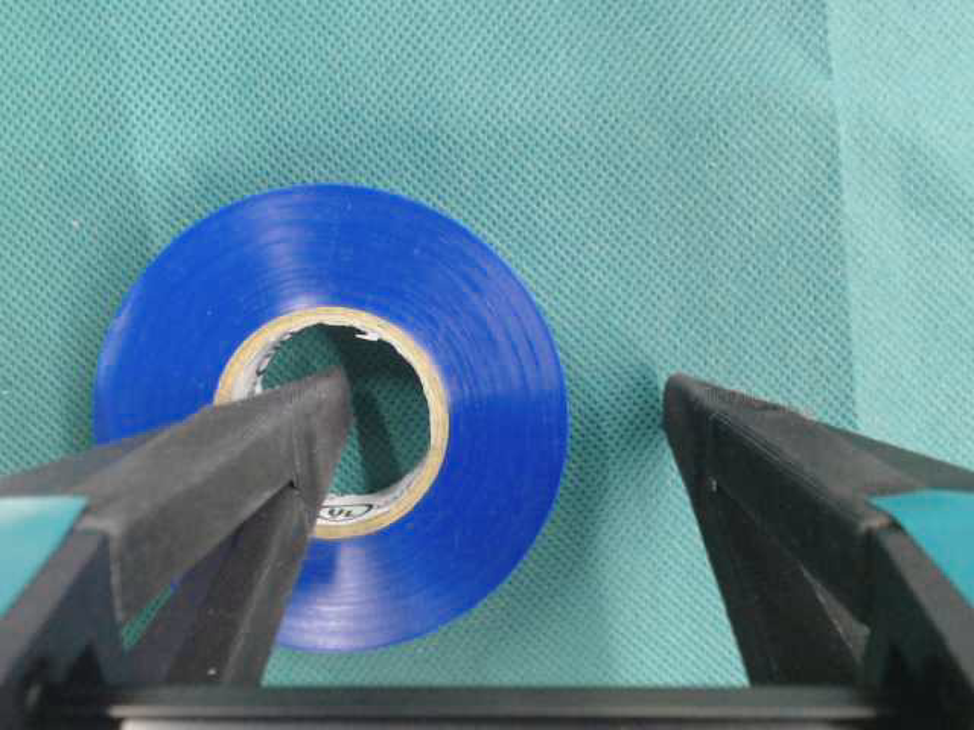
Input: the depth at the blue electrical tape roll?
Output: Around 147 mm.
